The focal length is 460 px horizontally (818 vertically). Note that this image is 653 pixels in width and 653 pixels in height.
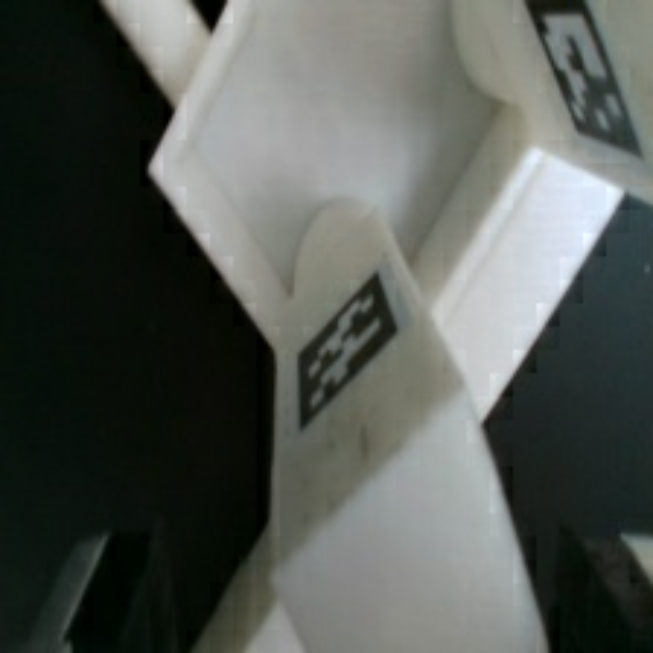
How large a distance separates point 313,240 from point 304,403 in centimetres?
5.6

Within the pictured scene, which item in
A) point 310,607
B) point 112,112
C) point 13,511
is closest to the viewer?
point 310,607

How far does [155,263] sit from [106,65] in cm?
3.4

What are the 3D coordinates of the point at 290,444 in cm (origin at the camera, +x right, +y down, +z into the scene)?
(-0.7, 1.2, 7.9)

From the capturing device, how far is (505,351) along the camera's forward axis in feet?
0.410

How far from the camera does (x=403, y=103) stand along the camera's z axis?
5.41 inches

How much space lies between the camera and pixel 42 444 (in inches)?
5.90

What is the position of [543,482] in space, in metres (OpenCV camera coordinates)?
(0.078, 0.033, 0.170)

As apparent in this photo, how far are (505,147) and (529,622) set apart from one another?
0.081 m

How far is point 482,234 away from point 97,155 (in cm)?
10.9

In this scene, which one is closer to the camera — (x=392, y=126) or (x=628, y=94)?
(x=628, y=94)

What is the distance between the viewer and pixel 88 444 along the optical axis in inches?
5.95

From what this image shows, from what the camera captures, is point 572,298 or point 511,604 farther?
point 572,298

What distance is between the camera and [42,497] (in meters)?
0.153

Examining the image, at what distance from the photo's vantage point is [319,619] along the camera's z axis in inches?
2.47

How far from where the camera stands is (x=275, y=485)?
0.074 m

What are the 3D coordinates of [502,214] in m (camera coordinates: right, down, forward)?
(0.044, -0.016, 0.119)

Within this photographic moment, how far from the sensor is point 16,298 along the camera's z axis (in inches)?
5.53

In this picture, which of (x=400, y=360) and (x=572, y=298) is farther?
(x=572, y=298)

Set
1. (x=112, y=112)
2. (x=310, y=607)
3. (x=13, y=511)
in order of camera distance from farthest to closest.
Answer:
(x=13, y=511), (x=112, y=112), (x=310, y=607)

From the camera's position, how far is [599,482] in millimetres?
172

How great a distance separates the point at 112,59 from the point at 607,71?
122 millimetres

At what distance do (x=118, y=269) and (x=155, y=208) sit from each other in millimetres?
16
